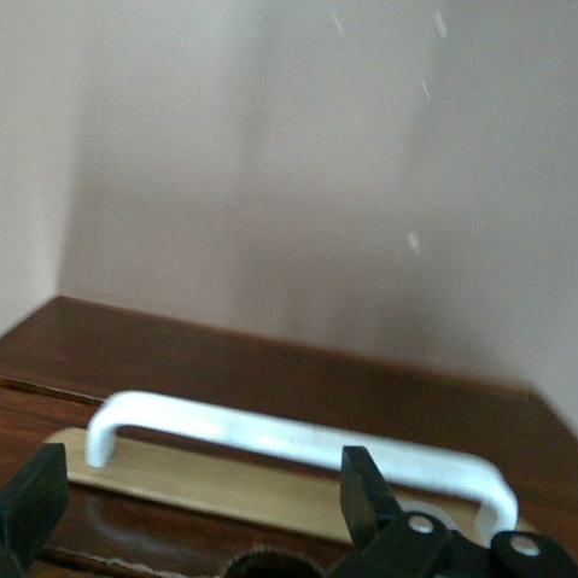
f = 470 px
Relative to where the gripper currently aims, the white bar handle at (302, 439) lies 3.7 cm to the right and 0.4 cm up.
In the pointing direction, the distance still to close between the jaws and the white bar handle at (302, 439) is 1.8 cm.
